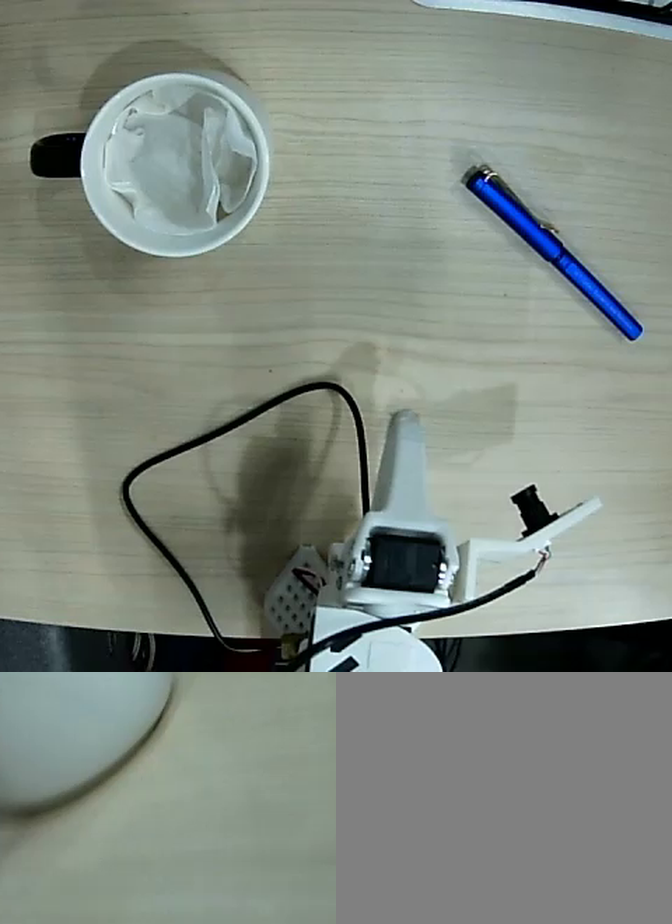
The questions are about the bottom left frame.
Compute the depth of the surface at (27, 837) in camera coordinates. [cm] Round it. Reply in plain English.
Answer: The surface at (27, 837) is at a depth of 21 cm.
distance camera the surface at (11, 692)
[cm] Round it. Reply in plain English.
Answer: The z-distance from the camera to the surface at (11, 692) is 18 cm.
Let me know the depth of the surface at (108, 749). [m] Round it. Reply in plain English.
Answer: Along the camera's viewing axis, the surface at (108, 749) is 0.20 m out.
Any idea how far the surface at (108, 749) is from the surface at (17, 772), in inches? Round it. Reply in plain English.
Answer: A string stretched from the surface at (108, 749) to the surface at (17, 772) would measure 1 in.
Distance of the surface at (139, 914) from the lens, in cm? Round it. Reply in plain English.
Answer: The range from the camera to the surface at (139, 914) is 16 cm.
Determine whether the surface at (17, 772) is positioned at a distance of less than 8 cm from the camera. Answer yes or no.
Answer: no
